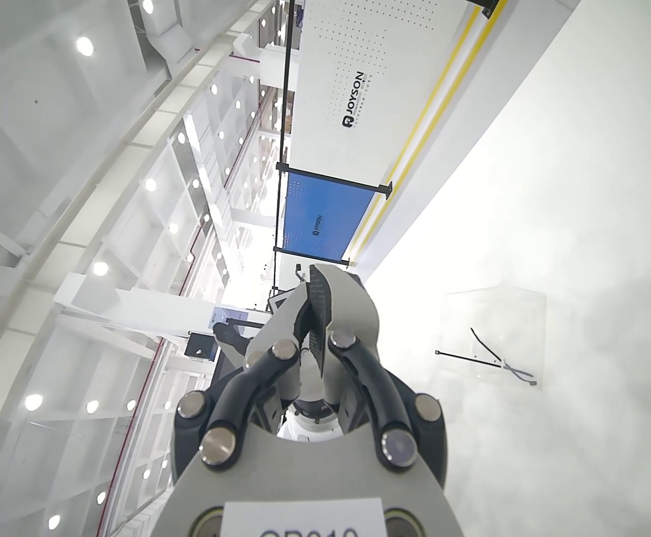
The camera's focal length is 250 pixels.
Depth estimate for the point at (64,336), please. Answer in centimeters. About 218.9 cm.
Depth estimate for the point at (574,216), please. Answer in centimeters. About 20.2 cm.
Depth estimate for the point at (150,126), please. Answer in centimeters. About 271.7 cm.
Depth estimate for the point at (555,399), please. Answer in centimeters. About 19.1 cm.
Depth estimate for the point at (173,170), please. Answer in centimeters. About 341.7 cm.
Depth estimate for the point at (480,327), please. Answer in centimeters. About 29.6 cm.
